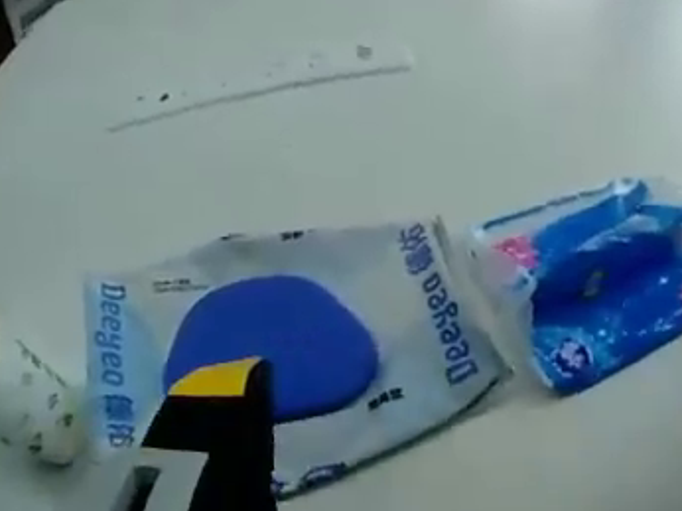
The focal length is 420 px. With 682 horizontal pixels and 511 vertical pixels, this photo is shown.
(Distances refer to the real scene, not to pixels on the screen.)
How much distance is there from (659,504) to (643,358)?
0.267ft

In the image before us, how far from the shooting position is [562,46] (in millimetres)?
343

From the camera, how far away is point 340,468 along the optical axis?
0.550 feet

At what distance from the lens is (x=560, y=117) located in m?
0.281

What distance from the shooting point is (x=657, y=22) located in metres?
0.374

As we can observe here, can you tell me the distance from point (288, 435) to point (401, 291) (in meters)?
0.093

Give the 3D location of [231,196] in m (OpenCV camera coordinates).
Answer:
(-0.075, -0.036, 0.275)

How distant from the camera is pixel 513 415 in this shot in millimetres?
174

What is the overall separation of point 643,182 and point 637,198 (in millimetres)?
26

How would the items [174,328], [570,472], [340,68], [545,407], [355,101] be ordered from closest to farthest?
[570,472]
[545,407]
[174,328]
[355,101]
[340,68]

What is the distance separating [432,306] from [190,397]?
0.133m

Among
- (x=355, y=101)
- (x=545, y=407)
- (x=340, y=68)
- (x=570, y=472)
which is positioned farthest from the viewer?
(x=340, y=68)

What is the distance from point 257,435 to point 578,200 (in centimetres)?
23.2

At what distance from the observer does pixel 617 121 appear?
0.888 ft

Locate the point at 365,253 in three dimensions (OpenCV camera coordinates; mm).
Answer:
(13, -1, 225)

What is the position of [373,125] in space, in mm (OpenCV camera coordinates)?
(22, -94, 297)

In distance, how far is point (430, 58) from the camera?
0.343 m

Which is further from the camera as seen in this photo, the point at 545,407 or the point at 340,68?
the point at 340,68

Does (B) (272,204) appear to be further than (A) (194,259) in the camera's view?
Yes

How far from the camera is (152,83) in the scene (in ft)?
1.238

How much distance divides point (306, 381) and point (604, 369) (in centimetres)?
14.2

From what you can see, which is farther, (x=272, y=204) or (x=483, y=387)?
(x=272, y=204)

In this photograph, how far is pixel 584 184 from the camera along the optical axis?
24.0 centimetres
